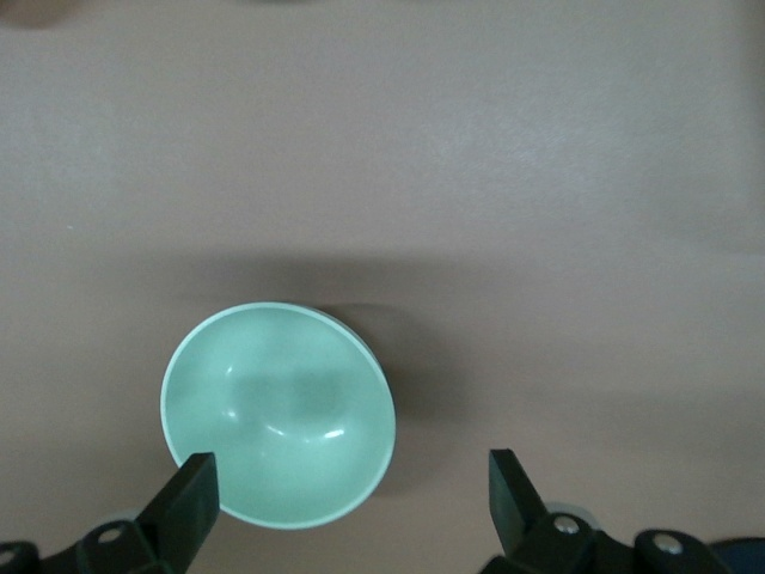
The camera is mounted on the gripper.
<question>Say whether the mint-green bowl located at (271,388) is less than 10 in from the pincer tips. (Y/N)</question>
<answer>Y</answer>
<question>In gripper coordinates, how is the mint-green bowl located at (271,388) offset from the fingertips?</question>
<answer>2.5 in left, 0.9 in down, 5.6 in forward</answer>
